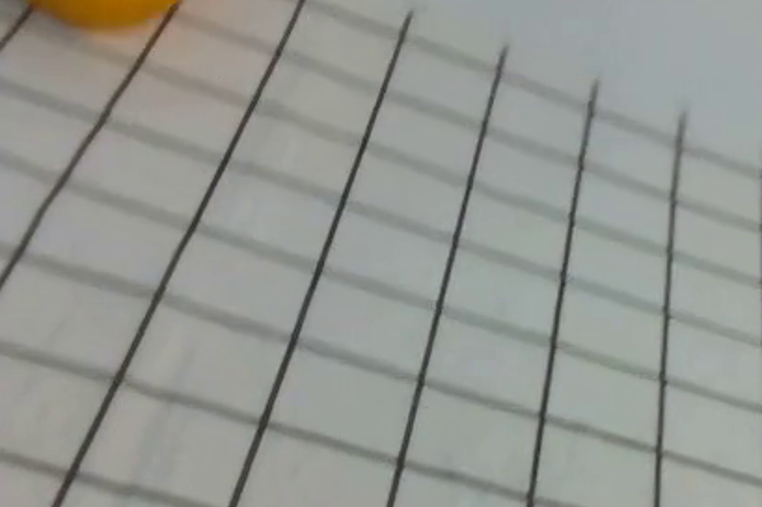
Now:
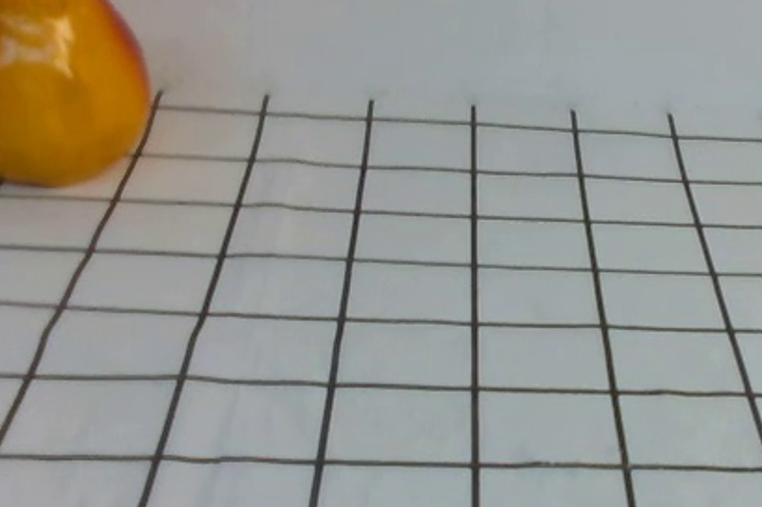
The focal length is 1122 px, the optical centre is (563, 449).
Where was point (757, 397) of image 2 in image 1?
[664, 457]
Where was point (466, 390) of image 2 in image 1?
[413, 380]
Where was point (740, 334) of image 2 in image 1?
[670, 386]
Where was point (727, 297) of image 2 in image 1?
[671, 341]
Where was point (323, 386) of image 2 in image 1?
[284, 340]
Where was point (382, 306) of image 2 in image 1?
[360, 263]
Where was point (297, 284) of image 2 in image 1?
[284, 216]
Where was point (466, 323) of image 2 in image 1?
[432, 304]
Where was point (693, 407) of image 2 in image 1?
[607, 452]
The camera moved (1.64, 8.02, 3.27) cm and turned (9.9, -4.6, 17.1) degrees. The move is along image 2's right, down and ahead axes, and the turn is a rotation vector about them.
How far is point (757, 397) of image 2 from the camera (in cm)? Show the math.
In image 1: (664, 457)
Lens distortion: small
Corrected for the turn = (664, 457) rotated by (-9.9, 4.6, -17.1) degrees = (784, 607)
Disparity in y = 607 - 397 = 210 px
Pixels from centre = 607 - 449 = 158 px
Depth = (focal length × move down - pixels from centre × move ahead) / disparity = (1122 × 8.02 - 158 × 3.27) / 210 = (8998.44 - 516.66) / 210 = 8481.78 / 210 = 40.4 cm
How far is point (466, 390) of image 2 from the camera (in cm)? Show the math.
In image 1: (413, 380)
Lens distortion: small
Corrected for the turn = (413, 380) rotated by (-9.9, 4.6, -17.1) degrees = (517, 605)
Disparity in y = 605 - 390 = 215 px
Pixels from centre = 605 - 449 = 156 px
Depth = (focal length × move down - pixels from centre × move ahead) / disparity = (1122 × 8.02 - 156 × 3.27) / 215 = (8998.44 - 510.12) / 215 = 8488.32 / 215 = 39.5 cm
